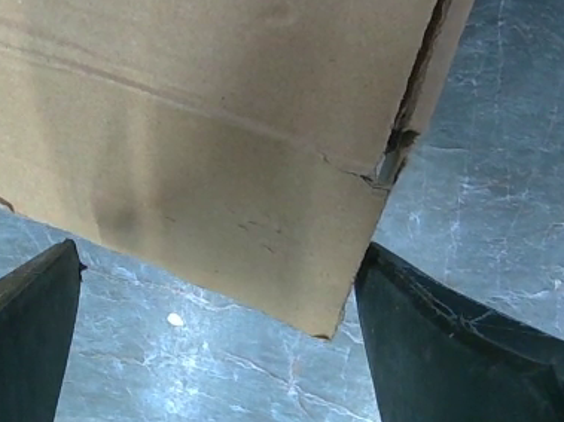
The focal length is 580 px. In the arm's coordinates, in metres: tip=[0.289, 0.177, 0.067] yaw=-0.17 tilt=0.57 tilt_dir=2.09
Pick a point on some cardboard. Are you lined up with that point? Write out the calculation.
Cardboard: at (173, 42)
Spot straight below the gripper: (214, 257)
Offset right in the picture ≈ -0.003 m
Offset up in the picture ≈ 0.057 m
Picture right, in the arm's axes = (cos(yaw), sin(yaw)) = (cos(-0.17), sin(-0.17)) = (0.986, -0.169)
Picture up, in the arm's axes = (-sin(yaw), cos(yaw)) = (0.169, 0.986)
Move = offset right * picture right + offset up * picture up = -0.003 * (0.986, -0.169) + 0.057 * (0.169, 0.986) = (0.007, 0.057) m
Target = tip + move = (0.289, 0.177) + (0.007, 0.057) = (0.296, 0.234) m
Distance to move = sqrt(0.007^2 + 0.057^2) = 0.057 m
Lined up (within 0.02 m)? 0.057 >= 0.02, so no
